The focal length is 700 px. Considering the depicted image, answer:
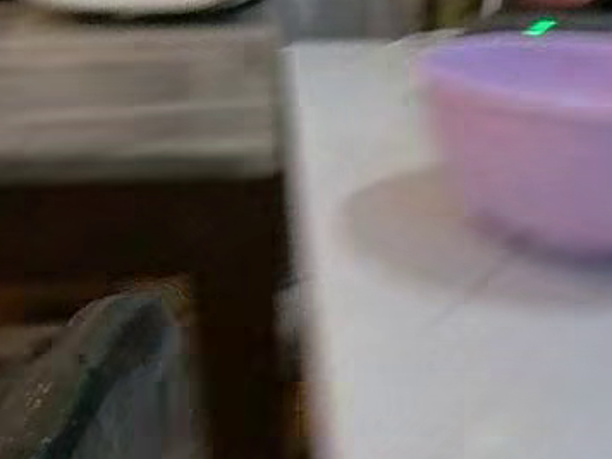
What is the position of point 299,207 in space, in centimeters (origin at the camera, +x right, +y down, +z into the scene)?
(-0.2, -1.0, 31.7)

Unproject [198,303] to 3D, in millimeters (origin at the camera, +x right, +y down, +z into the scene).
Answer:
(-67, 47, 440)

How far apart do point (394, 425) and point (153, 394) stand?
0.327 ft

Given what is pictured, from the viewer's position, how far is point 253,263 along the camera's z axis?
16.69 inches

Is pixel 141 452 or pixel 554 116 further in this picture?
pixel 554 116

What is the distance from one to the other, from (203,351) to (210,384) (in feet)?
0.095

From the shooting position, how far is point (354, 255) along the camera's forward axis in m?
0.266

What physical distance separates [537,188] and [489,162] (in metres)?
0.019

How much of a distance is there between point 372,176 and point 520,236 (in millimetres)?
92

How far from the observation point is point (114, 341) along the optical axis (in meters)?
0.081

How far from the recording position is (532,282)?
24.1 cm

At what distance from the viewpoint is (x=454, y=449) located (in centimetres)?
16.5

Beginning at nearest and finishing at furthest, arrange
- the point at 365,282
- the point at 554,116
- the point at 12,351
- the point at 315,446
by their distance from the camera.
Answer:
1. the point at 315,446
2. the point at 554,116
3. the point at 365,282
4. the point at 12,351

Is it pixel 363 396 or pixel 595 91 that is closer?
pixel 363 396

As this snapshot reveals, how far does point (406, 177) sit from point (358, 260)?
0.092 metres

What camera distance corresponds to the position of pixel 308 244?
0.914ft

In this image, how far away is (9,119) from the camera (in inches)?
17.13

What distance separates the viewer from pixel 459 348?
20.5cm

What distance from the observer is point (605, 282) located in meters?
0.239

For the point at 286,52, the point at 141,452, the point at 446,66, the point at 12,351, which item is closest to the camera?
the point at 141,452

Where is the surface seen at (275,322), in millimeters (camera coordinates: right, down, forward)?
(-19, 61, 451)

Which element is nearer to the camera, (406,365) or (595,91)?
(406,365)

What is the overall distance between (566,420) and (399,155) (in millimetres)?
218
